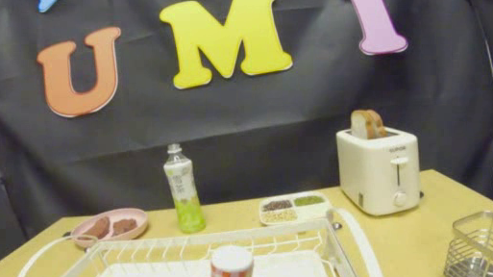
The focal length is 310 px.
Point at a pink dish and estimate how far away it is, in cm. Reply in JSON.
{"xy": [110, 227], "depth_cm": 77.3}
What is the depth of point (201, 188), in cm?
93.6
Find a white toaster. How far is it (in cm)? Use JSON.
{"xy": [380, 169], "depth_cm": 55.1}
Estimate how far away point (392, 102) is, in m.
0.849
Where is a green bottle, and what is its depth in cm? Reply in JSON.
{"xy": [183, 190], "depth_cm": 67.9}
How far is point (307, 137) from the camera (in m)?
0.889
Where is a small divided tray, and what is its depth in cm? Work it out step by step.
Pixel: (294, 208)
Edges: (259, 212), (330, 204)
Span in the image = sqrt((330 - 259)^2 + (212 - 204)^2) = 71 px
Physical span ≈ 16.8 cm
Depth = focal length * physical span / span in the image = 310 * 16.8 / 71 = 73.4 cm
